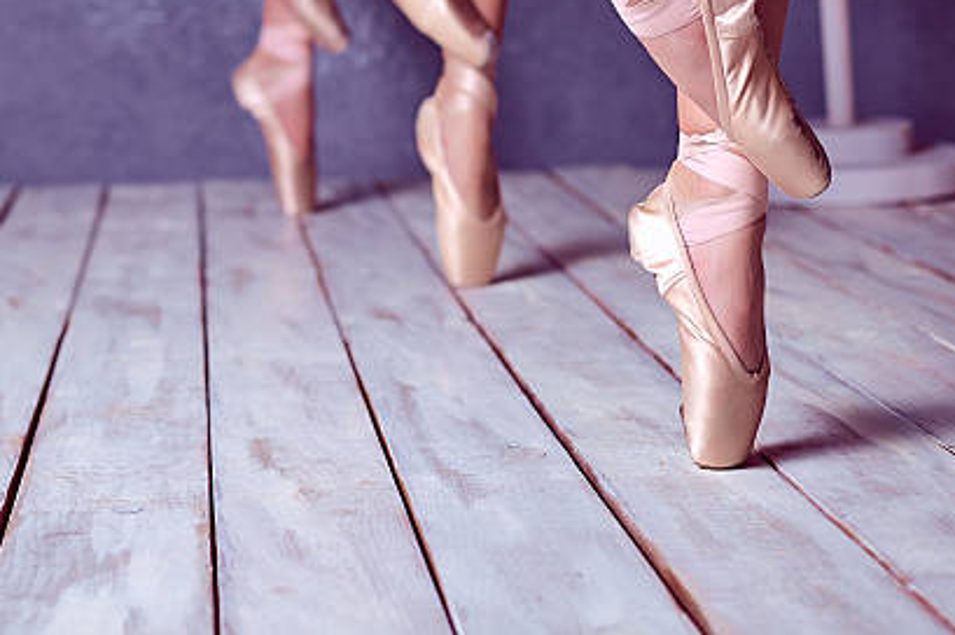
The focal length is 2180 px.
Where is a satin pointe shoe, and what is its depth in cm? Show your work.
Position in the image: (678, 283)
Endpoints: (692, 136), (720, 465)
Apparent span = √((720 - 692)² + (465 - 136)²) = 330 px
True span ≈ 24.0 cm
Distance = focal length × true span / apparent span = 2180 × 24.0 / 330 = 158.5 cm
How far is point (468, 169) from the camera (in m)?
2.05
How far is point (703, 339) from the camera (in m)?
1.58
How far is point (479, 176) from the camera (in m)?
2.05
